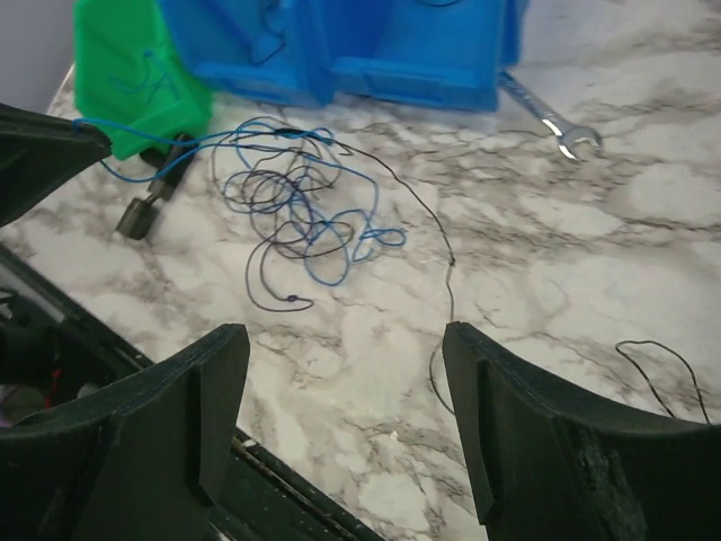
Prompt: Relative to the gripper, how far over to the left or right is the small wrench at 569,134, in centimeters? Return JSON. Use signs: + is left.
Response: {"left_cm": -17.3}

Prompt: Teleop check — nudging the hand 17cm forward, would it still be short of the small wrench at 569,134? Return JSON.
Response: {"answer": true}

